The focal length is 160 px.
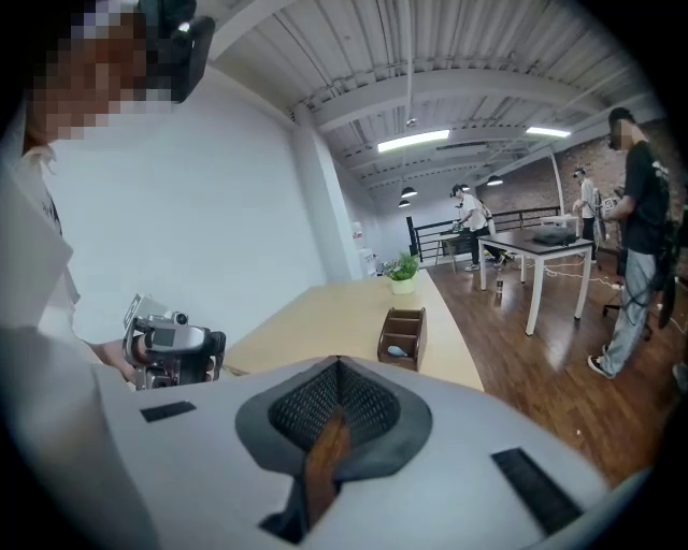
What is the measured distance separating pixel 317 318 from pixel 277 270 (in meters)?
0.527

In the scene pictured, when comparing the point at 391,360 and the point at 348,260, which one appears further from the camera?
the point at 348,260

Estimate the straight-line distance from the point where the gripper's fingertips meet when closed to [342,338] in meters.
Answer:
0.555

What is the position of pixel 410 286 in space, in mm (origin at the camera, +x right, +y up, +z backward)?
(365, -69, -816)

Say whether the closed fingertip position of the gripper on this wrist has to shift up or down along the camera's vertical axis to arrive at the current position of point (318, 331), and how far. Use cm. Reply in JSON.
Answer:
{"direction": "down", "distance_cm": 22.2}

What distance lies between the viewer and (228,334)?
71.3 centimetres

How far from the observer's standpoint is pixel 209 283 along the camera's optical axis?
664mm

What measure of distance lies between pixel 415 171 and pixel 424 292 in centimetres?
394.2

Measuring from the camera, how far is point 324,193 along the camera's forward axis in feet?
5.340

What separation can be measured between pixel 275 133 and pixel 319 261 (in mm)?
1466

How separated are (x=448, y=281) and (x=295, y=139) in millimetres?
3152

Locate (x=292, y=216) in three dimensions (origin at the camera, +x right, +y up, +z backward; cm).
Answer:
(-46.4, 53.4, -139.7)

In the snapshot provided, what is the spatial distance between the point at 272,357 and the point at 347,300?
55.2 centimetres

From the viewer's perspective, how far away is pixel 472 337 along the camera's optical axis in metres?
1.223

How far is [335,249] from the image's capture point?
5.734ft

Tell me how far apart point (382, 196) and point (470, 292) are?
364.0cm

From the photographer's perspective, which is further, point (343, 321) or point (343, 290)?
point (343, 290)

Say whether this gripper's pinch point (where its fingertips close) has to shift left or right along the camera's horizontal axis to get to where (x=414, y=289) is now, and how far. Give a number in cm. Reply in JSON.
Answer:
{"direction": "right", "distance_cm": 42.7}

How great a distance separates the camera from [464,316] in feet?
5.091

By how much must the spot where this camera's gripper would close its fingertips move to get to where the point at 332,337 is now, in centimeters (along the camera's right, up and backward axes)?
(-3.5, -22.1, -53.8)

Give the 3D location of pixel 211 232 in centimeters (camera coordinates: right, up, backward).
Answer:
(-70.8, 22.1, -69.8)

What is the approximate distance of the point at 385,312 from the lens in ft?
2.412

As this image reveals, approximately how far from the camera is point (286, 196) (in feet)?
4.410

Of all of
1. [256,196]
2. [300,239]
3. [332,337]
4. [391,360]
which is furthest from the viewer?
[300,239]

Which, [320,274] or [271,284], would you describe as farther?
[320,274]

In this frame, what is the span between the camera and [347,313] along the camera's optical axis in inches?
32.91

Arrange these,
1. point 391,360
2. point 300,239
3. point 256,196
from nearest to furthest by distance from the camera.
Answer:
1. point 391,360
2. point 256,196
3. point 300,239
